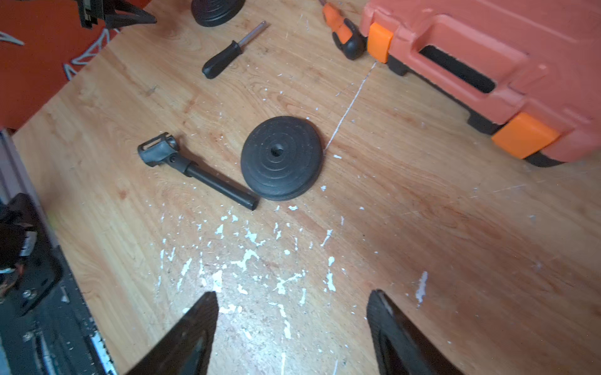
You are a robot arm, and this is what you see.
If the gripper were to line up with the pole at pixel 221,185, would it shift left or right?
Pretty sure it's left.
How far forward is the pole at pixel 221,185, measured from the fingertips along where the gripper points?
Approximately 0.186 m.
